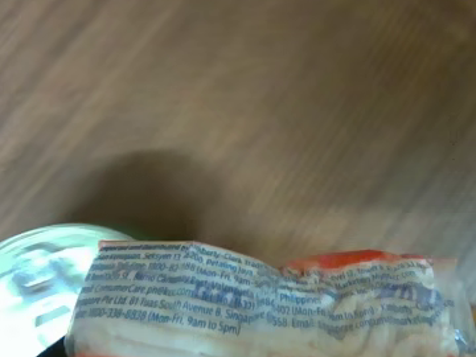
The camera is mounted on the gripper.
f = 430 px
**From the camera, how far is the packet @ (200, 320) (m)?**
0.063 metres

**Relative to my fingertips, how far to the side is the packet @ (200, 320) (m)?**
Left: 0.010 metres

